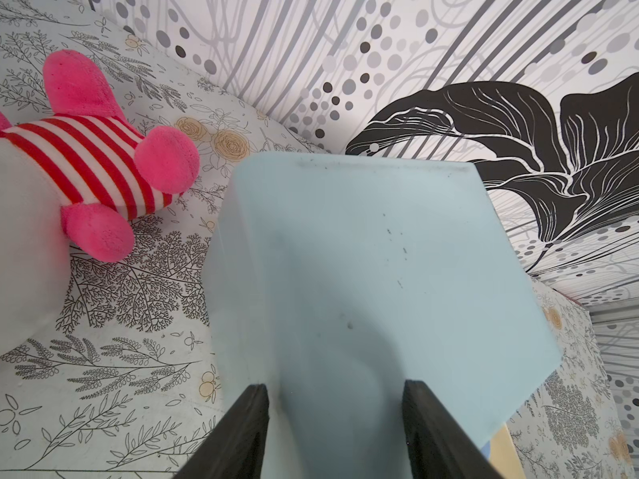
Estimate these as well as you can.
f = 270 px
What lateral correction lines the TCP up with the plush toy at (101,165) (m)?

Left: 0.144 m

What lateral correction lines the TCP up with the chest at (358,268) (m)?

Right: 0.011 m

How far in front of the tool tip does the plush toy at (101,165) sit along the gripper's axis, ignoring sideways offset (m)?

0.108 m

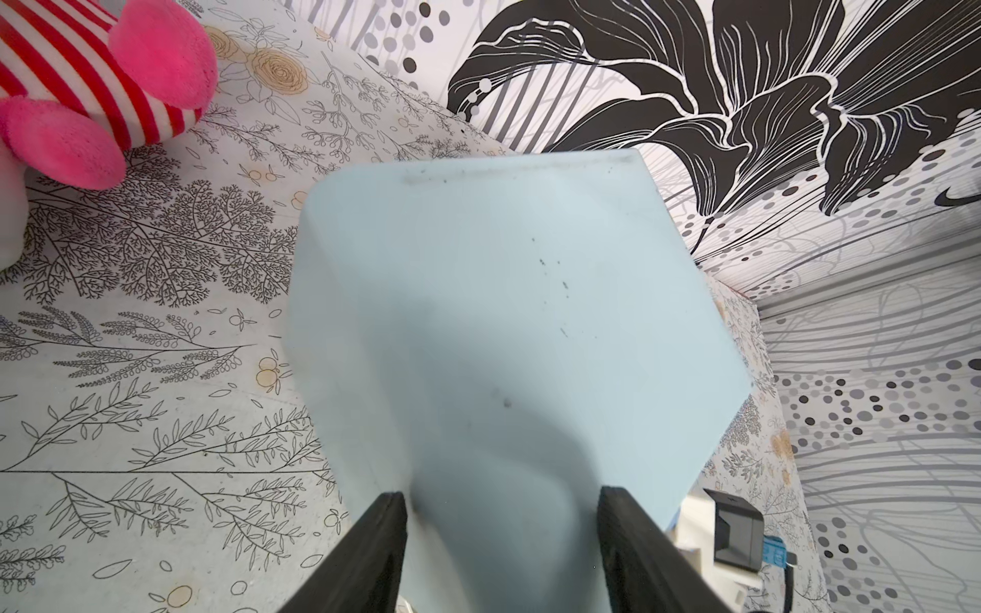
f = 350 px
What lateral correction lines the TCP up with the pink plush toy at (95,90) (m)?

Left: 0.180 m

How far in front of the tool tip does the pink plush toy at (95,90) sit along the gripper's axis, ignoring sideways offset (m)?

0.117 m

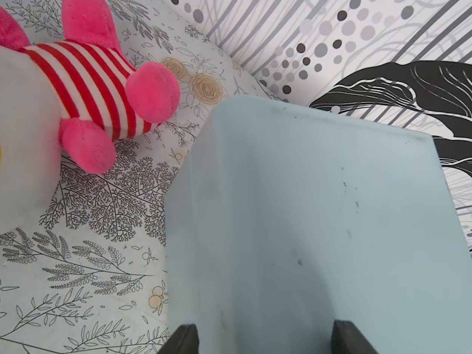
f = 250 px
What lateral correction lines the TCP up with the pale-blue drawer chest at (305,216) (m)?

Right: 0.019 m

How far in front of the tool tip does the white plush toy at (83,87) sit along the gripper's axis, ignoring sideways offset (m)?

0.124 m

